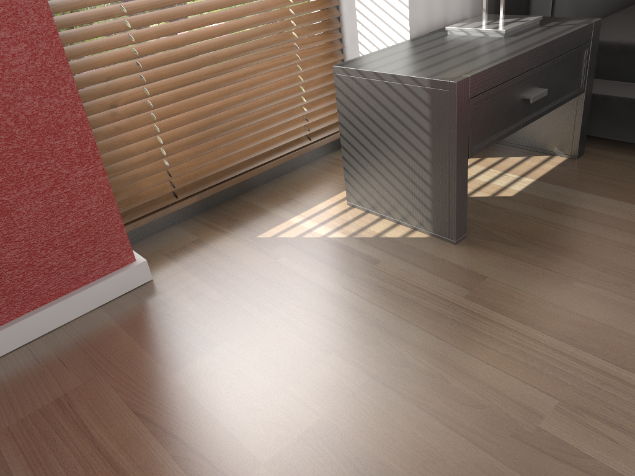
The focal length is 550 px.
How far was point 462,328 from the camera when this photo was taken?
3.76ft

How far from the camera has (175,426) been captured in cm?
101

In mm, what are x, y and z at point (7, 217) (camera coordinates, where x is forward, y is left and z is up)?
(1187, 670, 45)

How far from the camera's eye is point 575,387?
0.98 meters

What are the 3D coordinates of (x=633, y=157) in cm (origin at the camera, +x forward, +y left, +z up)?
(174, -100, 25)

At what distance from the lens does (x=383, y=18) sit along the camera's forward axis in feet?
5.79

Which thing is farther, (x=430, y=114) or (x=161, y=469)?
(x=430, y=114)

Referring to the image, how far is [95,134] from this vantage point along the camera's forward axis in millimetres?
1441

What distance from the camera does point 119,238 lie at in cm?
138

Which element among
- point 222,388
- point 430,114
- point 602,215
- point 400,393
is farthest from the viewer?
point 602,215

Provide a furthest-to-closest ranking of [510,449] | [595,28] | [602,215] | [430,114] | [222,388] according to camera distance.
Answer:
[595,28] > [602,215] > [430,114] > [222,388] > [510,449]

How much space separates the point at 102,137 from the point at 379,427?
1.02m

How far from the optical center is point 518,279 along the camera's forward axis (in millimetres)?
1268

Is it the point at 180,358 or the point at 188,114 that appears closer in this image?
the point at 180,358

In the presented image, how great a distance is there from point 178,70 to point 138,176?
317 millimetres

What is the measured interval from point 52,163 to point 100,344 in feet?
1.37

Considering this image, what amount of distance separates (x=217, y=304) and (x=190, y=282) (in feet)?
0.46

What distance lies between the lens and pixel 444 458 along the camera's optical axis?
88 cm

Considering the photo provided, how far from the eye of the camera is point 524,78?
140 centimetres

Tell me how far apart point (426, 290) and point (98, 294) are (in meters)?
0.80

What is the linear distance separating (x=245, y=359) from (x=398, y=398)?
1.09 ft

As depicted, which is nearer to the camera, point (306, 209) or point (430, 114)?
point (430, 114)

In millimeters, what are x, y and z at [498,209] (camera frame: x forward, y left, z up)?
(1557, -512, 80)
